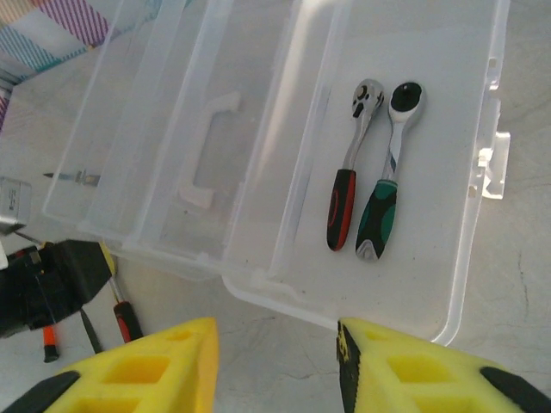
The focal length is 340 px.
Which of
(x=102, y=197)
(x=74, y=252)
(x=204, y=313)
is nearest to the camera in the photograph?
(x=74, y=252)

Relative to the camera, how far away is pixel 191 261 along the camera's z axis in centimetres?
35.2

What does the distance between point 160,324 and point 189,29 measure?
38.3 cm

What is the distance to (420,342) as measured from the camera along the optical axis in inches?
2.89

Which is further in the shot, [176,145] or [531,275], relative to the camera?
[176,145]

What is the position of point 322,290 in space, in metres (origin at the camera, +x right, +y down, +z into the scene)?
(0.042, 0.068, 0.279)

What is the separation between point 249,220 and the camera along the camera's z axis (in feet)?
1.086

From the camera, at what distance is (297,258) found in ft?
0.971

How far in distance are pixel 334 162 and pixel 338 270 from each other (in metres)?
0.096

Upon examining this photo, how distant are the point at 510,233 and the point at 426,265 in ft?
0.192

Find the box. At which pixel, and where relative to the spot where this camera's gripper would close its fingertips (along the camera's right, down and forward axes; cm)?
(448, 258), offset (12.6, 0.2, 15.0)

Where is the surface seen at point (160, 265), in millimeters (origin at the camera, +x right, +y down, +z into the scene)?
(-122, 64, 373)

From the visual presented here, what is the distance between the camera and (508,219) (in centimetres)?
23.2

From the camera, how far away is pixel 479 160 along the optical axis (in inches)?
9.84

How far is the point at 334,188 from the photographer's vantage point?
0.916 ft

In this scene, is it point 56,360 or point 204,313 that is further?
point 56,360

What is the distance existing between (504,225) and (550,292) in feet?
0.158

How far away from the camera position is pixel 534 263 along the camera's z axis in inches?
8.61
